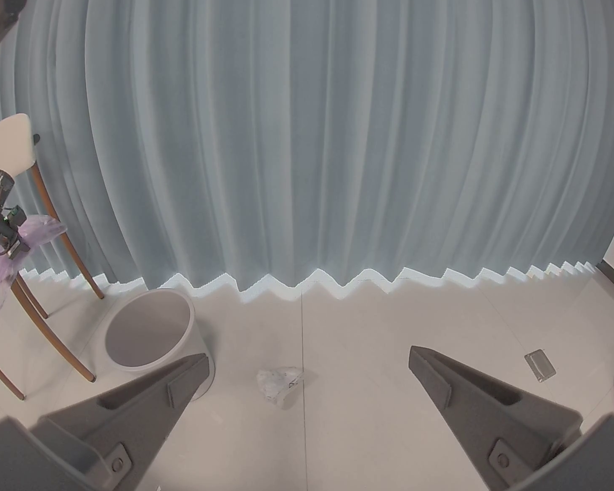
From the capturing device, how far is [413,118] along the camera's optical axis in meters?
0.505

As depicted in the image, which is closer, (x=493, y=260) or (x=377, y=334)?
(x=377, y=334)

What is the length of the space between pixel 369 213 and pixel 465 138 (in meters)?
0.376

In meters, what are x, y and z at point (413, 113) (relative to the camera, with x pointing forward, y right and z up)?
(0.498, 0.286, 0.359)

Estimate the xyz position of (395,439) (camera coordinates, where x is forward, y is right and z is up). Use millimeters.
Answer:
(366, 199, -443)

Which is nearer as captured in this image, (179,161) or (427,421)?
(427,421)

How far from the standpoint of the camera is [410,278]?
2.643 feet

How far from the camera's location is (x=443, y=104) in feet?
1.503

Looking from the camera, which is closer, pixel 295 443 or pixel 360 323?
pixel 295 443

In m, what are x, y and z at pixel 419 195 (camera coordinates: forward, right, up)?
(0.603, 0.340, 0.153)

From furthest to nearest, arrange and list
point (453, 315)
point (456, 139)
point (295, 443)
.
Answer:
point (453, 315) > point (456, 139) > point (295, 443)

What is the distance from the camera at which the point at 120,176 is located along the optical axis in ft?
1.832

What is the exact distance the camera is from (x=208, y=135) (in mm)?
551

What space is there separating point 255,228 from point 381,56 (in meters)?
0.616

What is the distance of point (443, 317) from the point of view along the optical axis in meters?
0.643

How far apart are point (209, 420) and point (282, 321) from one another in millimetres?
358

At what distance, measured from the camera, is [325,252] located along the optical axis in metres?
0.776

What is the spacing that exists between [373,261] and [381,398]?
46.8cm

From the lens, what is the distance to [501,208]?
2.016ft

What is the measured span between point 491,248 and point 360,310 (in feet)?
1.966

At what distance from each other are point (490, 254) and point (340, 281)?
639 mm

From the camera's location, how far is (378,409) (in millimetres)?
435

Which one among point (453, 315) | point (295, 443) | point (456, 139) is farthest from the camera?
point (453, 315)
